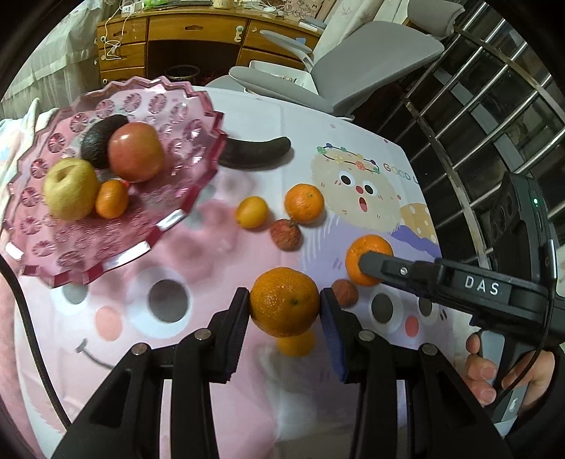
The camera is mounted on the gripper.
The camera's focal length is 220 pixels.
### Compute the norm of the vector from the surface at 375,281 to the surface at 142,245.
Roughly 0.177 metres

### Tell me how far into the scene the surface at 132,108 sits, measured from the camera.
Roughly 0.205 metres

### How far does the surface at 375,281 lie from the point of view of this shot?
Roughly 0.164 metres

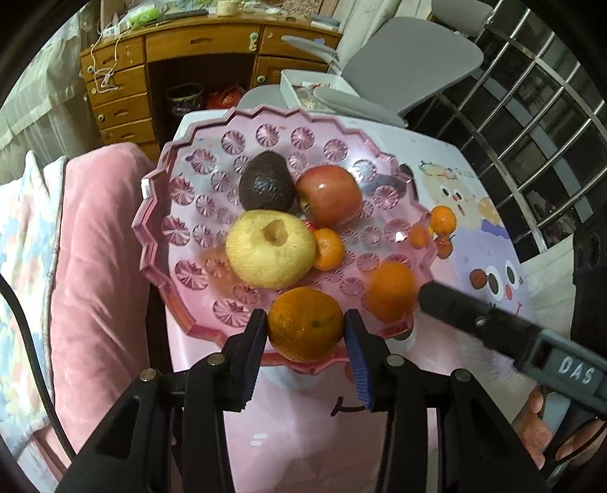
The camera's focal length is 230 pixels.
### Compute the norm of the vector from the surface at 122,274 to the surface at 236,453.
Roughly 0.386 metres

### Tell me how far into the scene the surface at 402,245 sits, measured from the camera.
Roughly 0.225 metres

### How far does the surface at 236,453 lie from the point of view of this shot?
Roughly 0.150 metres

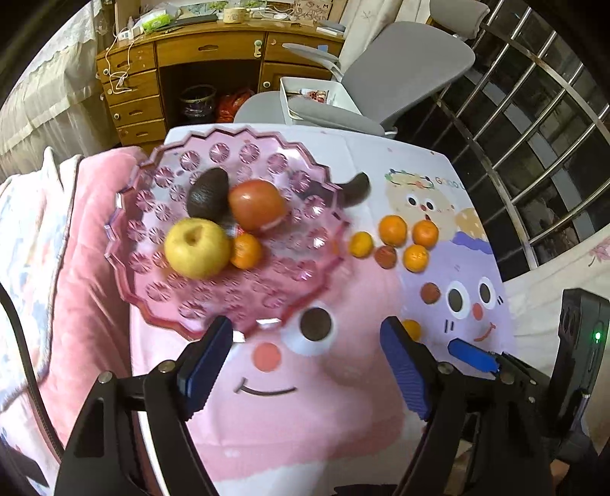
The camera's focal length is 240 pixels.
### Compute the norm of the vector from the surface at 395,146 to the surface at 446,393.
Roughly 0.527 metres

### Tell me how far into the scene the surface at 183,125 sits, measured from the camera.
Roughly 1.162 metres

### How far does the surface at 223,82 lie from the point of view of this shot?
Roughly 1.117 metres

